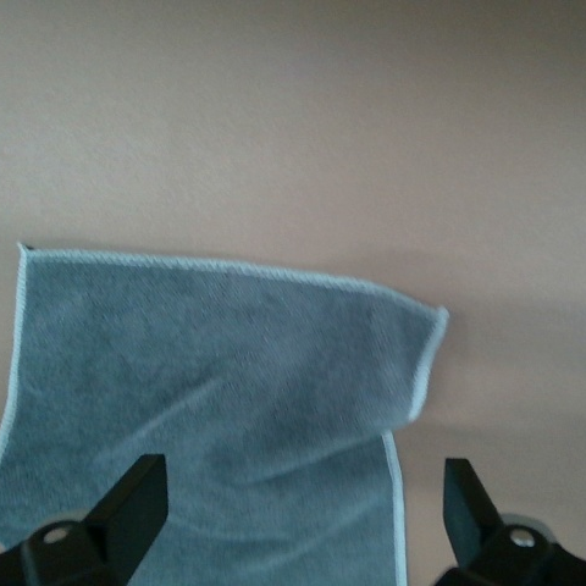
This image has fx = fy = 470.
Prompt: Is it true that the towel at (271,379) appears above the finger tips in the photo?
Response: Yes.

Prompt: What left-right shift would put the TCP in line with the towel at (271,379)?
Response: Left 1.0 inches.

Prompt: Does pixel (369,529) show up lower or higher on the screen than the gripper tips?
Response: Lower.

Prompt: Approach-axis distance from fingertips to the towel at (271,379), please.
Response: 3.8 inches.

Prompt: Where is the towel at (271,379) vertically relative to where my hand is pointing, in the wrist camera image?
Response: Up 0.1 inches.

